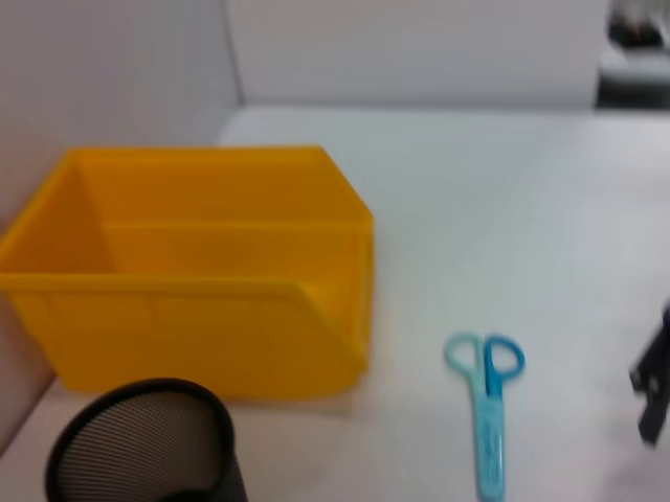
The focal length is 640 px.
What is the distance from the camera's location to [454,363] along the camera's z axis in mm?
441

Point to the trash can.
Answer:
[210,272]

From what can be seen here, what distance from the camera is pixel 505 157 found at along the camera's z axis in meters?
0.640

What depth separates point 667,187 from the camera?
58.3 centimetres

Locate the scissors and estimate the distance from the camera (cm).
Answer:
(487,409), 40.6 cm

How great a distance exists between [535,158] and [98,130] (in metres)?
0.406

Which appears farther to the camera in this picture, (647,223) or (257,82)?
(257,82)

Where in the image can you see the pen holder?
[141, 445]

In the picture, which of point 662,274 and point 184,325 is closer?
point 184,325

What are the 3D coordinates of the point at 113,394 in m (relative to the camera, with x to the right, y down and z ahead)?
(-0.104, 0.069, 0.311)

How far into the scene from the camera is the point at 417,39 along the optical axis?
694mm

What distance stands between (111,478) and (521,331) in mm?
293

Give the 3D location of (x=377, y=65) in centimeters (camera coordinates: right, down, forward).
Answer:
(5.5, -21.2, 72.1)

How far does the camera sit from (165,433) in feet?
1.080

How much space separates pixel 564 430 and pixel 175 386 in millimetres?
243

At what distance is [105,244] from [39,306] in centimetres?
11.9

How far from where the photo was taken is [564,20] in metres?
0.662

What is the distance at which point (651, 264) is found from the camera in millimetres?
510

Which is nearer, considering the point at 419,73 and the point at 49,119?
the point at 49,119

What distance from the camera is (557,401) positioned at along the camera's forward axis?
418 mm
